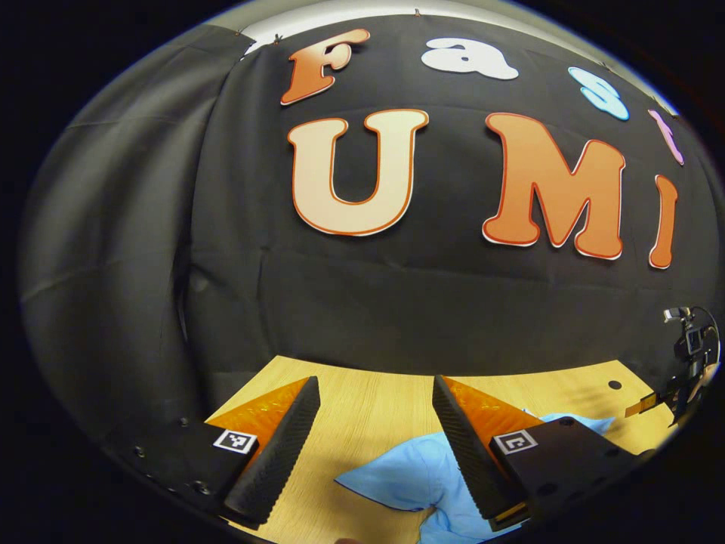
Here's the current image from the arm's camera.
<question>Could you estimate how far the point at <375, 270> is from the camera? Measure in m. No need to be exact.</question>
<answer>0.48 m</answer>
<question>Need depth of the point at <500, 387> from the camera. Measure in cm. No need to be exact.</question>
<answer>44 cm</answer>
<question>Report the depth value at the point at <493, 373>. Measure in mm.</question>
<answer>483 mm</answer>
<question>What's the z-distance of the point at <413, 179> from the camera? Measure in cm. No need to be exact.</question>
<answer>42 cm</answer>
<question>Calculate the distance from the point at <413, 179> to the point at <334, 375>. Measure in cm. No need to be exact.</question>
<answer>53 cm</answer>
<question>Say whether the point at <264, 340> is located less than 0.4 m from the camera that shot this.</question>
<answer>nope</answer>
